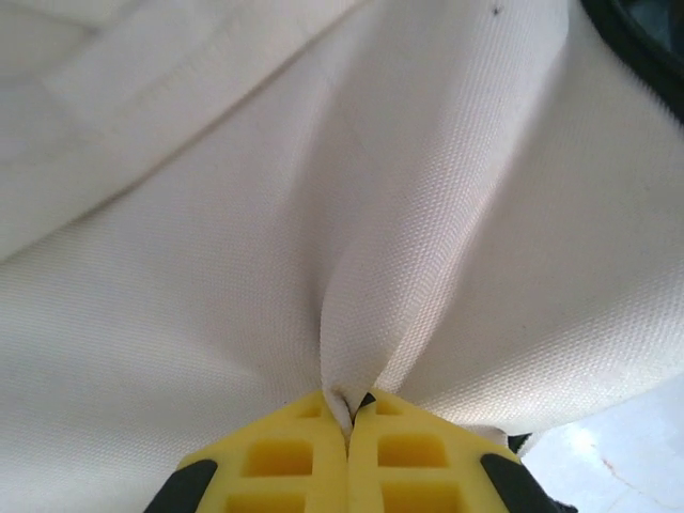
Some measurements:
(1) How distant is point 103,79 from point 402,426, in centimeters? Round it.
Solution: Close to 14 centimeters.
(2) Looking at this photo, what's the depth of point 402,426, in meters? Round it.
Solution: Roughly 0.07 meters.
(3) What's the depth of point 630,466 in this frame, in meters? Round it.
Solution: Roughly 0.22 meters.
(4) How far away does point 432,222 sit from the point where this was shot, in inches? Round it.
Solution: Point 432,222 sits about 4 inches away.
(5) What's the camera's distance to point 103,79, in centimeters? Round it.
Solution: Depth: 14 centimeters.
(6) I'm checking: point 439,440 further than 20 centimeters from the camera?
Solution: no
